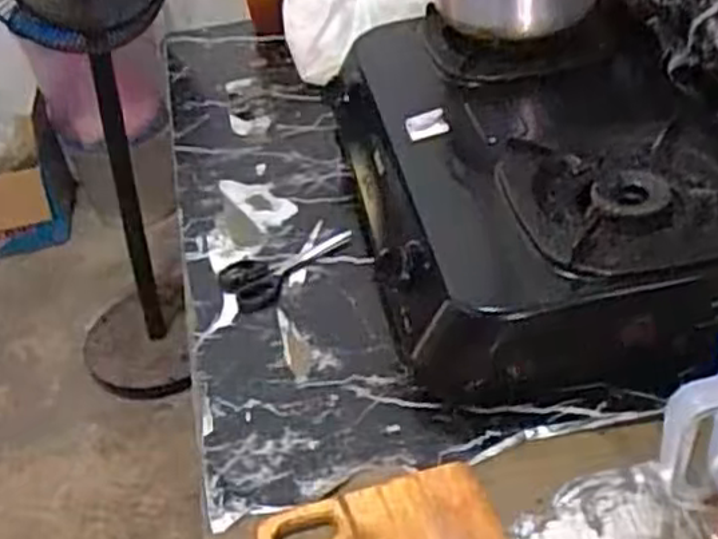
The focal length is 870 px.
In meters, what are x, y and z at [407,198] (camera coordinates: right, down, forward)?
(0.050, -0.073, 0.899)

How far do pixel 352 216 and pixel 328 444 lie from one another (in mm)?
292

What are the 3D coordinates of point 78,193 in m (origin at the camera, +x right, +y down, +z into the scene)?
(-0.674, -0.183, 2.094)

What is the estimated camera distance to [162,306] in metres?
1.841

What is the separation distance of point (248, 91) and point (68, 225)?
107.9 centimetres

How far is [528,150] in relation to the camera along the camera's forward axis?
2.677ft

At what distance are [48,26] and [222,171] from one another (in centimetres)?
52.8

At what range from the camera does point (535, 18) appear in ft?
3.077

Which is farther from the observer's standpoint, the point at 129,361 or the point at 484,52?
the point at 129,361

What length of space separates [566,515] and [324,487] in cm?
19.0

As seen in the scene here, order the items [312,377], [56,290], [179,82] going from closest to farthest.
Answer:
[312,377] → [179,82] → [56,290]

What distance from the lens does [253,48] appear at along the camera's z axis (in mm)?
1286

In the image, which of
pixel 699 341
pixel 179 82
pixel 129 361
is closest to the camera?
pixel 699 341

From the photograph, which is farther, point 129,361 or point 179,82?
point 129,361

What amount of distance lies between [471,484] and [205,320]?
1.092 feet

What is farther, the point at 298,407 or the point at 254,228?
the point at 254,228

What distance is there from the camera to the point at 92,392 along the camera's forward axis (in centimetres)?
178.7

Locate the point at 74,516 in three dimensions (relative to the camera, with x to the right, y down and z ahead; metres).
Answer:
(-0.515, 0.447, 1.592)

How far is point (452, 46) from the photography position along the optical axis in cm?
101.1

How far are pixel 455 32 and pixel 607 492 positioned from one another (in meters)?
0.567

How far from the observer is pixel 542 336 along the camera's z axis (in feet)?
2.487

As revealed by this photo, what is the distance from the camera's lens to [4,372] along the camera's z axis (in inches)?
71.34

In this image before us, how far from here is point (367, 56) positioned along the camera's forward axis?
108.1 cm
